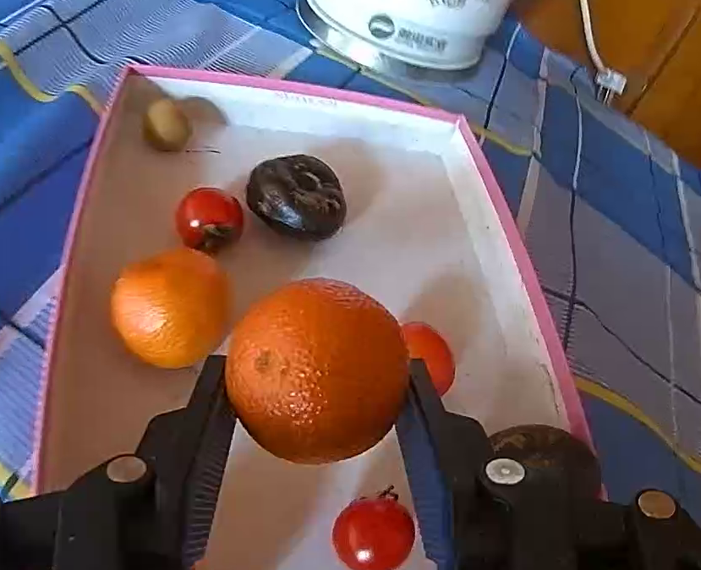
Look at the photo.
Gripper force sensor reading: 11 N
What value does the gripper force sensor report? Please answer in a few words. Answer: 11 N
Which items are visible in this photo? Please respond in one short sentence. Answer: Orange citrus fruits, small red tomatoes, dark brown round items, a small brownish fruit, a pink-rimmed white box, a checked cloth, a white container, a cable and a black gripper are visible.
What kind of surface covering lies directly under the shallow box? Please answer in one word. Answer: Cloth
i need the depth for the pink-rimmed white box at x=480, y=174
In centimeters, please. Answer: 26.0 centimetres
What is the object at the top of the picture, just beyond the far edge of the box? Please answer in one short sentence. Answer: It is a white, rounded container or appliance with a silvery base and dark printing.
